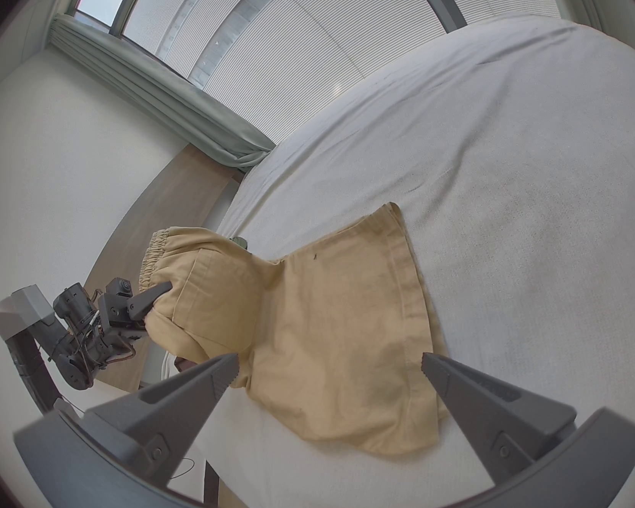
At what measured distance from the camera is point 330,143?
1.700 ft

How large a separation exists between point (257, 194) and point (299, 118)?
71.6 centimetres

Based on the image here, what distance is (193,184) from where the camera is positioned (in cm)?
109.0

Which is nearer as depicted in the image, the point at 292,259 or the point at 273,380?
the point at 273,380

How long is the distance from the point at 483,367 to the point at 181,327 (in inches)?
11.71

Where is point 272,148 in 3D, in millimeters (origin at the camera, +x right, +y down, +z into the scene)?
(-318, -725, 1253)

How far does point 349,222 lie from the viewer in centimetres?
29.0

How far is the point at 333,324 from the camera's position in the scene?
8.81 inches

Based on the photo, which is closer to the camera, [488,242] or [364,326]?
[488,242]

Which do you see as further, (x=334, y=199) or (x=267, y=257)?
(x=267, y=257)

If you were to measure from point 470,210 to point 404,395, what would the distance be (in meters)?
0.184

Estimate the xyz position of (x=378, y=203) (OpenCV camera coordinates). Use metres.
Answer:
(0.085, -0.071, 0.265)

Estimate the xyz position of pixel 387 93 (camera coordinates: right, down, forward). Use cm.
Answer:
(20.0, -47.5, 46.2)

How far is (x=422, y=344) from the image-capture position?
144 mm

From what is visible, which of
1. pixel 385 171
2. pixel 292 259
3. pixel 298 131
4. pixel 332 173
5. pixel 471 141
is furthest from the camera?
pixel 298 131

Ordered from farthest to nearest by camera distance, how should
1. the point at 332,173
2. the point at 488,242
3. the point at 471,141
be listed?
the point at 332,173
the point at 471,141
the point at 488,242

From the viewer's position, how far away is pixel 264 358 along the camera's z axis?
264mm

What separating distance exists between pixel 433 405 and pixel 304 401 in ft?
0.442

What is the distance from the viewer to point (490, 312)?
4.56 inches

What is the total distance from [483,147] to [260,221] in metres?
0.558

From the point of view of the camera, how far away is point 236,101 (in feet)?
3.389

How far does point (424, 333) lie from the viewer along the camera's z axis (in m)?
0.147

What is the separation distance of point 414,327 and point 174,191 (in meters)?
1.322
